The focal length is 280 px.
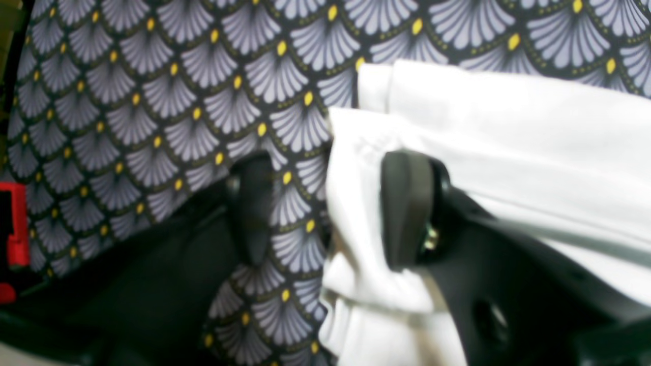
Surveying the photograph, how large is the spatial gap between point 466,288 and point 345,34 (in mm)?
109

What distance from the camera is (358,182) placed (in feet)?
0.34

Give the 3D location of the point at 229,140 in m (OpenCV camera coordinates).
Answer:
(-0.050, -0.022, 0.135)

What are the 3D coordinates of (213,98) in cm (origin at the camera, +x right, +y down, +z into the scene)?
(-5.7, -4.3, 13.5)

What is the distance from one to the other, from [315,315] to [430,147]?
9.4 cm

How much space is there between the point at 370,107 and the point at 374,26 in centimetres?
3.5

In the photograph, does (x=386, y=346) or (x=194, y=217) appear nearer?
(x=194, y=217)

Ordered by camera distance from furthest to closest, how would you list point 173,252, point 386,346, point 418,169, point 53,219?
point 53,219 → point 386,346 → point 418,169 → point 173,252

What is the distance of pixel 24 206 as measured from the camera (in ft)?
0.54

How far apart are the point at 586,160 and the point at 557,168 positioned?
13mm

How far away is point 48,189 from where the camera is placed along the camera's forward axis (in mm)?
159

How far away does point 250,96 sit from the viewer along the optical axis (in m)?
0.13

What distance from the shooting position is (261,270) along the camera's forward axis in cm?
13.7

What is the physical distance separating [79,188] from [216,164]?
8.9 cm

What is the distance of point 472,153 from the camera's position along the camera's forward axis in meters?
0.10

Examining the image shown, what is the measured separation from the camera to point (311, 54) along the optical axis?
12.4 cm

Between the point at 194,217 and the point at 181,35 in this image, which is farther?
the point at 181,35

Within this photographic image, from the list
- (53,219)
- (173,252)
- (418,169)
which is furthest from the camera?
(53,219)

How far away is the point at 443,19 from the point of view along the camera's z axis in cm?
11.3

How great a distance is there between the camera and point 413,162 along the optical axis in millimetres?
88

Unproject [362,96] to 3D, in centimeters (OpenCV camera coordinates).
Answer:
(1.4, -3.9, 12.0)

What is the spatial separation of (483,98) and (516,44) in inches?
0.95

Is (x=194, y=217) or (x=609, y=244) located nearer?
(x=194, y=217)
